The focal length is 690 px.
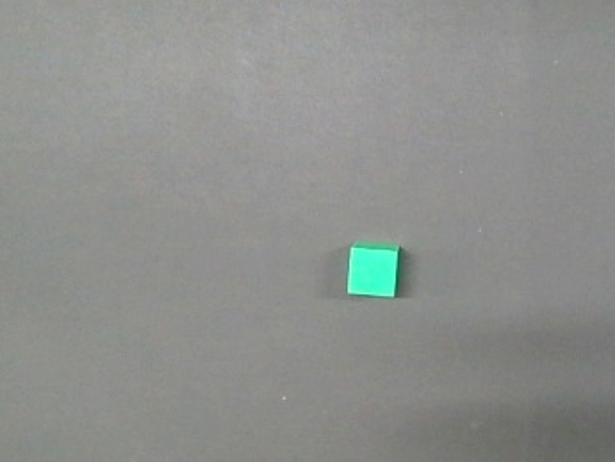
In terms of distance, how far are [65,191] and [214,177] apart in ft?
0.40

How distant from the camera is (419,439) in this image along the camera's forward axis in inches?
21.89

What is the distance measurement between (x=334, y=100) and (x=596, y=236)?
0.23 meters

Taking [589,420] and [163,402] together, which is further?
[163,402]

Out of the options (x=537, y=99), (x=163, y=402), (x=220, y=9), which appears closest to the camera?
(x=537, y=99)

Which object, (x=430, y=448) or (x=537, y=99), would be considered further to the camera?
(x=430, y=448)

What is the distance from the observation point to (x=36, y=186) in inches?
23.25

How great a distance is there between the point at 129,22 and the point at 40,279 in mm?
216

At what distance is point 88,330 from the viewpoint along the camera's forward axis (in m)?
0.60

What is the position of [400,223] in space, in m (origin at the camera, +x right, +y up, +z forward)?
(0.073, 0.005, 0.543)

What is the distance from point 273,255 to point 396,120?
0.14m

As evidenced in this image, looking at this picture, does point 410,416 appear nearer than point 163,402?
Yes

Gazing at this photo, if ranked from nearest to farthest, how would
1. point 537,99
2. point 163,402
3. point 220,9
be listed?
point 537,99
point 220,9
point 163,402

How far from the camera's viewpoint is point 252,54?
550mm

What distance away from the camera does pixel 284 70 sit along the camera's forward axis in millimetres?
547

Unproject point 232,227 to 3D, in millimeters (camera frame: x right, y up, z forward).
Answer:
(-57, 2, 566)

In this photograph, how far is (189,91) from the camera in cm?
56.1

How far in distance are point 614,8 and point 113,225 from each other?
41.9 cm

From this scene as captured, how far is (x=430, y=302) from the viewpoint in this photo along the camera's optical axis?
0.54 metres

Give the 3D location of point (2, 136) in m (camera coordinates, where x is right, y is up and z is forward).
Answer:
(-0.236, 0.072, 0.591)

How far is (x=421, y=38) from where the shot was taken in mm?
527

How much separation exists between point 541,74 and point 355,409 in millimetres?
302

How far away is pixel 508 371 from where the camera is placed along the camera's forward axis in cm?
53.8
